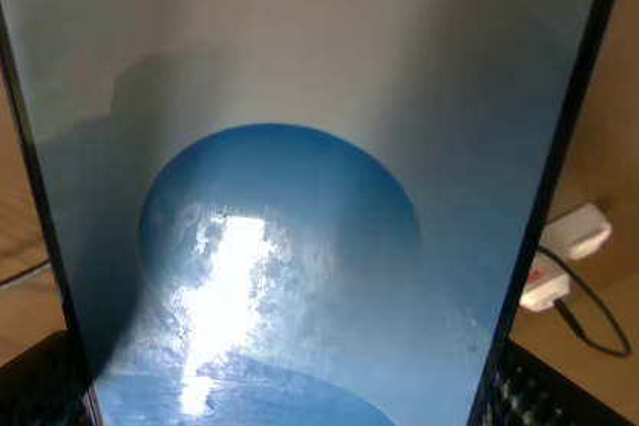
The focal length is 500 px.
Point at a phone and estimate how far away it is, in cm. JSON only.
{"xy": [298, 74], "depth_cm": 6.5}
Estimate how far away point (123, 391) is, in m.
0.091
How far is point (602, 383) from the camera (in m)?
0.752
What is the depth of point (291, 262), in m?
0.077
